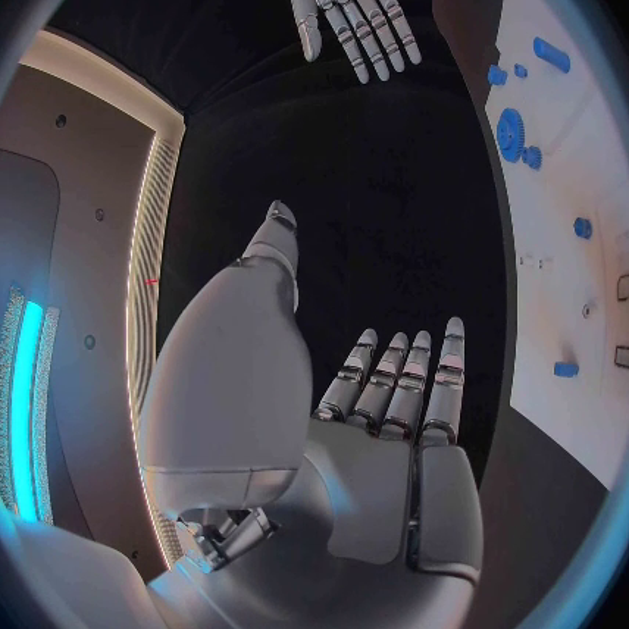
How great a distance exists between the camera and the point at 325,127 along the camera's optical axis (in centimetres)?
64.3

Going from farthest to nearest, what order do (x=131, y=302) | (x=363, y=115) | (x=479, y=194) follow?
(x=131, y=302) > (x=363, y=115) > (x=479, y=194)

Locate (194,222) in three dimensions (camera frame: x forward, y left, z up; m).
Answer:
(0.943, 0.657, 0.401)

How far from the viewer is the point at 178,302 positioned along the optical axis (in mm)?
972

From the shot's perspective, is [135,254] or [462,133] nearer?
[462,133]

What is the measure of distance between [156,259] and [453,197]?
155.6cm

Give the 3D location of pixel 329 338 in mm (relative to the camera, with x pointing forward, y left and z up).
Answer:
(618, -48, -59)

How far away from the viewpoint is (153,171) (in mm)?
959

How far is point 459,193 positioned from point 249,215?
0.77m

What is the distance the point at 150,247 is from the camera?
3.318 feet

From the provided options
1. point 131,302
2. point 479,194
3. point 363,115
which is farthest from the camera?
point 131,302

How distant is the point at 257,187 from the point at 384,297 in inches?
24.46

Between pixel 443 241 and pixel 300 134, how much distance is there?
0.62 m

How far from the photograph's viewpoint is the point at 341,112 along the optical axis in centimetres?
61.6

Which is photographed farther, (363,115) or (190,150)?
(190,150)

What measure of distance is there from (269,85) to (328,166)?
64.1 centimetres

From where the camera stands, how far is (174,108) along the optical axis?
0.99 m

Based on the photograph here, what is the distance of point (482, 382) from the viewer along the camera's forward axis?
1.411 ft

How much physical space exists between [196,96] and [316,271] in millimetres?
1572

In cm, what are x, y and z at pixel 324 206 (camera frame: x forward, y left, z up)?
(63.7, -3.3, 28.9)

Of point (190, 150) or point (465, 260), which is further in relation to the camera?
point (190, 150)

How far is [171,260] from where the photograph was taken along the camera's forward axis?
1.03 metres

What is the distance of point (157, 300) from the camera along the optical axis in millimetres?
1082
